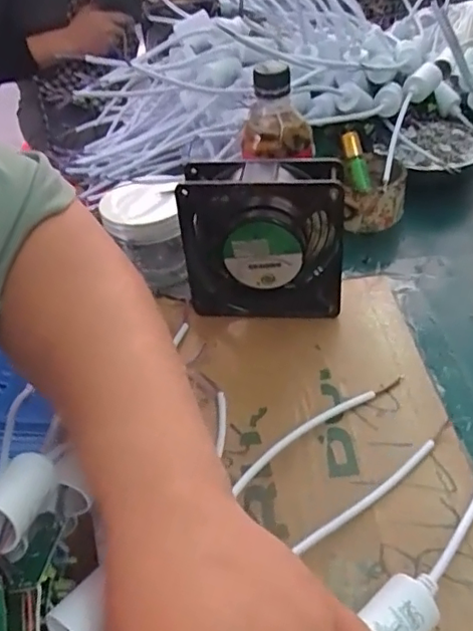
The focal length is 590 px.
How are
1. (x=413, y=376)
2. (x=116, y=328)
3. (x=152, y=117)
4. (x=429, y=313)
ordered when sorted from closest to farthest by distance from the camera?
(x=116, y=328), (x=413, y=376), (x=429, y=313), (x=152, y=117)

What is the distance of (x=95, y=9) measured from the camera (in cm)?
103.4

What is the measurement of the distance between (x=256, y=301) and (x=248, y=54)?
27.1cm

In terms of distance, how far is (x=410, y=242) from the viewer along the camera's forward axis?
564mm

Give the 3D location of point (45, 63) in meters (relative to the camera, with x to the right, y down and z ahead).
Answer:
(-0.357, -0.471, 1.098)

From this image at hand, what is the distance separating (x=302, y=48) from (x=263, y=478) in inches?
18.06

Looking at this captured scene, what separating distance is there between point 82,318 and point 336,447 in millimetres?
179

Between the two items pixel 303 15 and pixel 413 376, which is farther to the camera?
pixel 303 15

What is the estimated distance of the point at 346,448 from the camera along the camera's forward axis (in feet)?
1.23

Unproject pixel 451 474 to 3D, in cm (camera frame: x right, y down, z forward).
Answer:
(13.0, 9.6, 35.2)

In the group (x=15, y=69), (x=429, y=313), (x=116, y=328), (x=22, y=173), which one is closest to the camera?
(x=116, y=328)

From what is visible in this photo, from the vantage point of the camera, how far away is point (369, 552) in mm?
324

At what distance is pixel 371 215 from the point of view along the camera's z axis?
54.4 cm

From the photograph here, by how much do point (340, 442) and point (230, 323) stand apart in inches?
5.84

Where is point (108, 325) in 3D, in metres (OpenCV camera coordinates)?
(-0.068, 0.005, 0.313)

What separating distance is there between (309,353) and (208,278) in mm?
106

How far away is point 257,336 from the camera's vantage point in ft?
1.55

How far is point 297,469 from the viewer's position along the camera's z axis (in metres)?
0.37

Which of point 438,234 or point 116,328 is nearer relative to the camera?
point 116,328

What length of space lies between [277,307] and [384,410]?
130mm

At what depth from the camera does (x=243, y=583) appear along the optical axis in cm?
22.6

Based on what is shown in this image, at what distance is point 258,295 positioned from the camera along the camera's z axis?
48.2cm

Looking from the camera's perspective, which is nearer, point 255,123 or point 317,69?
point 255,123
